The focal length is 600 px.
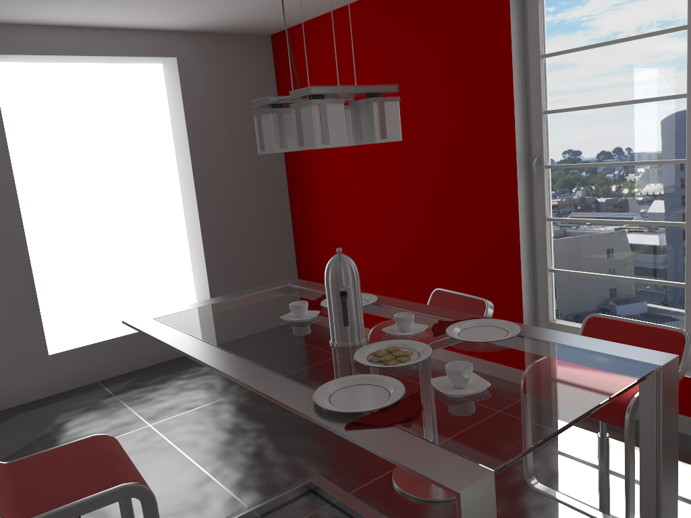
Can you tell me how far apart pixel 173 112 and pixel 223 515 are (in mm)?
3421

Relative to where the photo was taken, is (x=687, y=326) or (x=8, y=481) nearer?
(x=8, y=481)

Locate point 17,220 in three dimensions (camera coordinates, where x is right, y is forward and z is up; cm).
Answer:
(-227, 415, 27)

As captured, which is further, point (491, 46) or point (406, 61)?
point (406, 61)

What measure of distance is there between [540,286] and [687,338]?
1646 millimetres

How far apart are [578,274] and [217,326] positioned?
2.26 metres

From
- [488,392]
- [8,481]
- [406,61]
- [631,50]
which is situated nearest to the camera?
[488,392]

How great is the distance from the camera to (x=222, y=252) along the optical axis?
16.8 feet

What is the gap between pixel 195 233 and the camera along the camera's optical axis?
200 inches

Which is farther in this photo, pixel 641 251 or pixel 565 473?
pixel 641 251

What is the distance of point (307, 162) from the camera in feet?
16.9

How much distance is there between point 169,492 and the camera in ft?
9.63

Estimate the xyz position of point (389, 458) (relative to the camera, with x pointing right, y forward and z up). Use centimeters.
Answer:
(8, 111, -37)

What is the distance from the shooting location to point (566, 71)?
329 cm

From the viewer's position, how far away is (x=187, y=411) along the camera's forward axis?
3.86 metres

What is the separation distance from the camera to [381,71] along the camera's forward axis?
13.9 feet

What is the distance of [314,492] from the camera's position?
111 inches

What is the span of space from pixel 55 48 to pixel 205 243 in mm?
1804

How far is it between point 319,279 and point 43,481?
377 centimetres

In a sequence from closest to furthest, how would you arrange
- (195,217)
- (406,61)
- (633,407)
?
(633,407), (406,61), (195,217)

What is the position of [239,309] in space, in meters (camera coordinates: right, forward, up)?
(-0.41, 2.31, -0.19)

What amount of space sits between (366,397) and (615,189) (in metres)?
2.39

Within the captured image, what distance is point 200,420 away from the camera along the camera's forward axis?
146 inches
